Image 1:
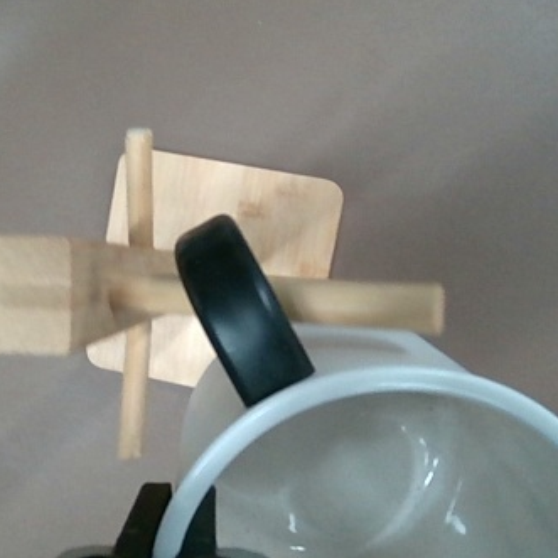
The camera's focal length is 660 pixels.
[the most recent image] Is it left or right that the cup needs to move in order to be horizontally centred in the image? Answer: left
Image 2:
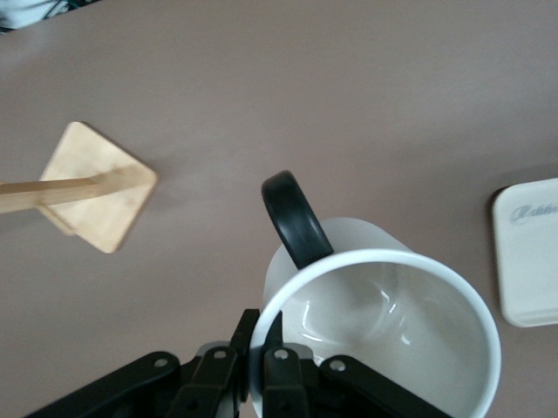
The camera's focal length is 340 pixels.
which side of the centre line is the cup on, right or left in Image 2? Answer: right
